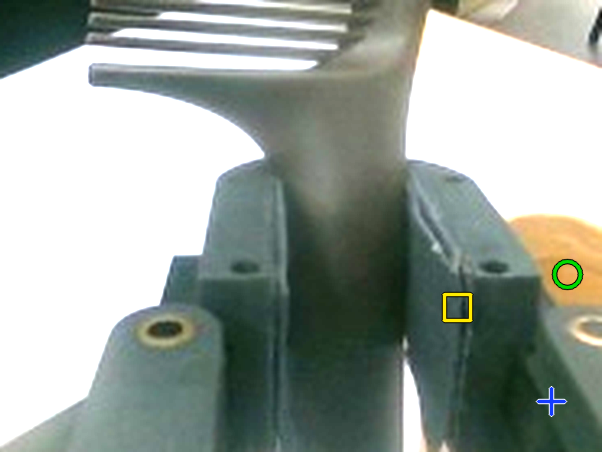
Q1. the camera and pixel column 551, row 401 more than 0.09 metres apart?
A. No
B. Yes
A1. A

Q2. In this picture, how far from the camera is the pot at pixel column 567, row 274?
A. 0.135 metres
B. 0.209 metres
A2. B

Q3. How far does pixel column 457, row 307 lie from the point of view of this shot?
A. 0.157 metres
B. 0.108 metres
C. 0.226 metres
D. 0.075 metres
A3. D

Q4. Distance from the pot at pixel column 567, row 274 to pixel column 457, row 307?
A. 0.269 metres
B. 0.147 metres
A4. B

